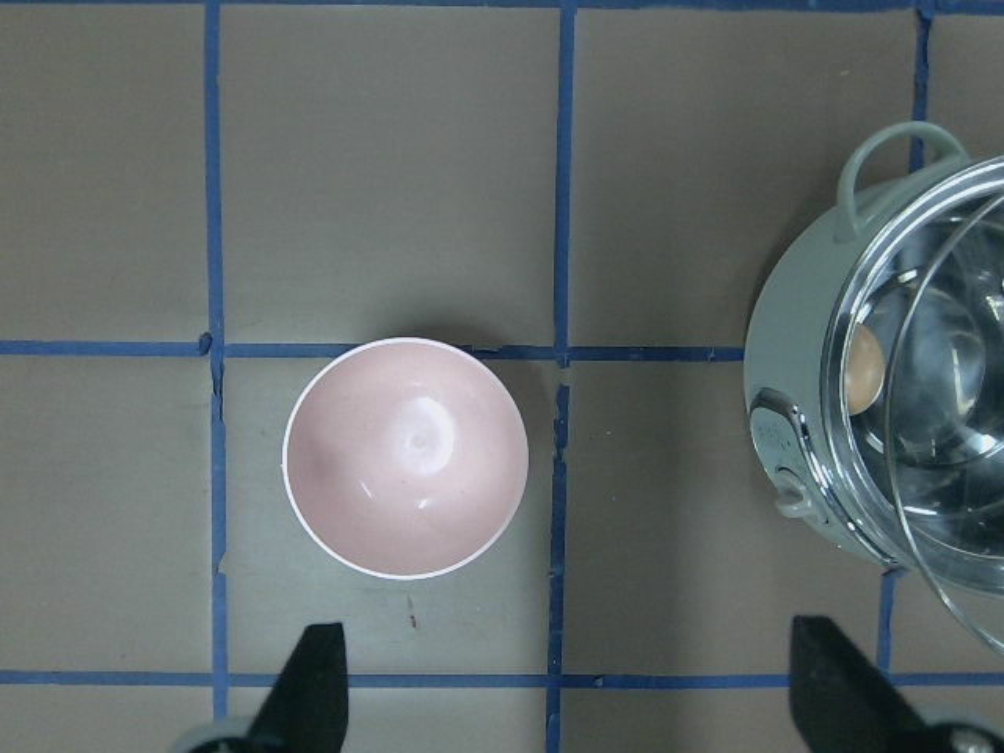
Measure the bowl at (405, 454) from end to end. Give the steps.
True size ≈ 15.0 cm
Edges: (283, 458), (527, 458)
Apparent size = 527 - 283 = 244 px
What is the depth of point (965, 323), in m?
0.471
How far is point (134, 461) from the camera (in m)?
0.504
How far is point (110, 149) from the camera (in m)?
0.486
